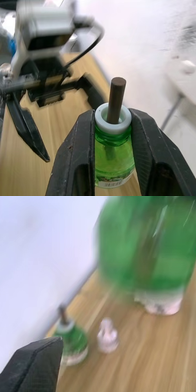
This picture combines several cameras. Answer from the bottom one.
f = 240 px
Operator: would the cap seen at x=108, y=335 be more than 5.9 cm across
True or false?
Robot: false
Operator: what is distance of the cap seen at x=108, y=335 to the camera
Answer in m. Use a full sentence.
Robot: Along the camera's viewing axis, the cap seen at x=108, y=335 is 0.302 m out.
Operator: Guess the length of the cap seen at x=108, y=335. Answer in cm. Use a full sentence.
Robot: In the real world, the longest dimension of the cap seen at x=108, y=335 is about 4.4 cm.
